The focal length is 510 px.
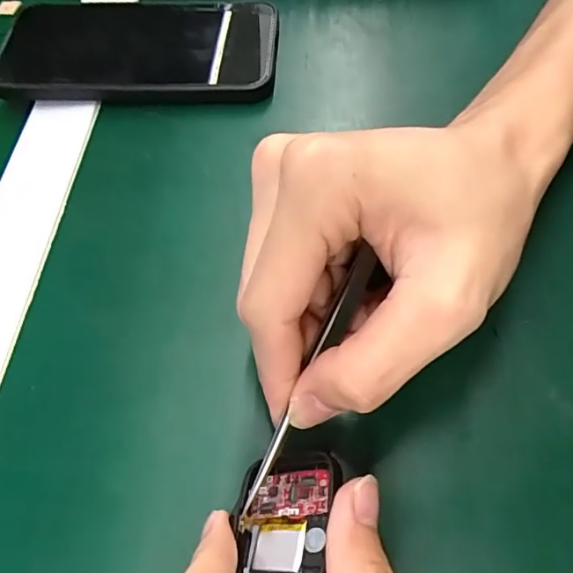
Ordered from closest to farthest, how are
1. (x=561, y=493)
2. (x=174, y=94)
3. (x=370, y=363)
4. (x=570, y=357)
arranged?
(x=370, y=363)
(x=561, y=493)
(x=570, y=357)
(x=174, y=94)

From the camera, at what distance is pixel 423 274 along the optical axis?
15.4 centimetres

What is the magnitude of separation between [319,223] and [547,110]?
0.109m

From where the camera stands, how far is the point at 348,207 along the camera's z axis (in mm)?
148

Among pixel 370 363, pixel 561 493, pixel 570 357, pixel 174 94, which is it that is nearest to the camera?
pixel 370 363

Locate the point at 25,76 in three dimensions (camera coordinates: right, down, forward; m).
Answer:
(-0.147, -0.118, 0.285)

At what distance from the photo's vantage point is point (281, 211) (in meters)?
0.151

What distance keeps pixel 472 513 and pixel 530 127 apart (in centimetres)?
14.0

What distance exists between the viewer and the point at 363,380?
0.494 ft

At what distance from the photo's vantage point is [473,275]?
0.500ft

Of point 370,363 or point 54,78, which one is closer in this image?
point 370,363

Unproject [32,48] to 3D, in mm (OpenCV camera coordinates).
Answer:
(-149, -139, 297)

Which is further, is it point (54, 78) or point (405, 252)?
point (54, 78)

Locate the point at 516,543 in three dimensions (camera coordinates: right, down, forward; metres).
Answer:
(0.078, 0.087, 0.171)

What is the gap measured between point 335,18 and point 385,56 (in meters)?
0.046

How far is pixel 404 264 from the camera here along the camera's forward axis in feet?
0.521

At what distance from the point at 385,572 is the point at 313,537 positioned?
2.4 centimetres

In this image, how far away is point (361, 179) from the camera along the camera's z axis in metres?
0.147

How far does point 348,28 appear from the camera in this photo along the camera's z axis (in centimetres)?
30.9

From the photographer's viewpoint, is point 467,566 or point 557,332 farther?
point 557,332

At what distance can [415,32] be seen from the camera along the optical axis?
310 mm

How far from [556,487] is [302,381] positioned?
101 mm

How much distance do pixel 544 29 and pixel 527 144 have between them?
3.04 inches
